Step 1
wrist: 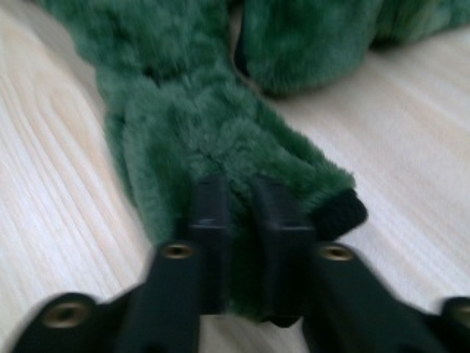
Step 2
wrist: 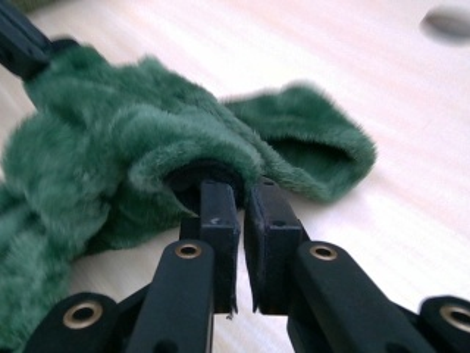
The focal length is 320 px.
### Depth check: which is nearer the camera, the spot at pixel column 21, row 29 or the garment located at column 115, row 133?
the garment located at column 115, row 133

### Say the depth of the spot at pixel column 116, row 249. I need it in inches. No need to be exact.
7 inches

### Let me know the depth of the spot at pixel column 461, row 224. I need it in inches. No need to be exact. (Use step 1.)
5 inches

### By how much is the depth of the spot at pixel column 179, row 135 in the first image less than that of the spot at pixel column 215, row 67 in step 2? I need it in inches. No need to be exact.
6 inches

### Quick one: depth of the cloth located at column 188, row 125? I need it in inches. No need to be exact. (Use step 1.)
4 inches

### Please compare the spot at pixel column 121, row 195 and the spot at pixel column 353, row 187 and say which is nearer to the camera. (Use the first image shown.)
the spot at pixel column 353, row 187

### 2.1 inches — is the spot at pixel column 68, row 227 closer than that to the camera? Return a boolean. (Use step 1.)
false

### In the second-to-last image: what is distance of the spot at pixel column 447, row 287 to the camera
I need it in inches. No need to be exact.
4 inches

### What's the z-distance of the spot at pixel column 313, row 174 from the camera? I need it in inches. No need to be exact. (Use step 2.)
7 inches

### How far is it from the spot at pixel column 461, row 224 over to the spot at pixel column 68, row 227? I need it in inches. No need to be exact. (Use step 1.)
6 inches

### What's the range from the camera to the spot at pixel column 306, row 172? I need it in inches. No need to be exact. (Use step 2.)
7 inches

